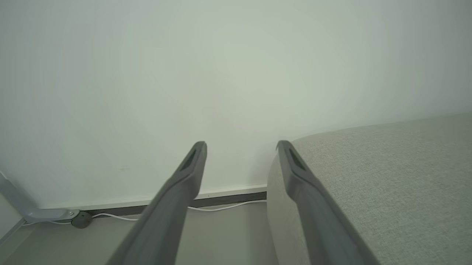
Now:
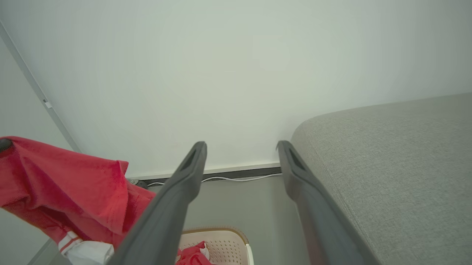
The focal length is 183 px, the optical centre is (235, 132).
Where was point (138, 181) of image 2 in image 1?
[79, 212]
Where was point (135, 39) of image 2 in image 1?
[65, 30]
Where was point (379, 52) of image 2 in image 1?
[373, 63]
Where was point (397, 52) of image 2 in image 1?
[391, 64]
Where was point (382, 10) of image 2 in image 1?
[379, 13]
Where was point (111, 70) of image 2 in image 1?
[34, 70]
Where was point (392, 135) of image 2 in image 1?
[411, 174]
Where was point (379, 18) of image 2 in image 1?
[374, 23]
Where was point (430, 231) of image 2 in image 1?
out of view
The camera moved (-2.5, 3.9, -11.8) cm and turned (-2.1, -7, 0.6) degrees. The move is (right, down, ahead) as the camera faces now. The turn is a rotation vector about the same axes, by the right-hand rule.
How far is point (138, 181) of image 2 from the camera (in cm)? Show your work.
In image 1: (79, 212)
Lens distortion: too large to triangulate
Estimated depth ≈ 75.9 cm
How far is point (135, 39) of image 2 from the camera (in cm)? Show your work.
In image 1: (65, 30)
Lens distortion: too large to triangulate
Estimated depth ≈ 51.8 cm
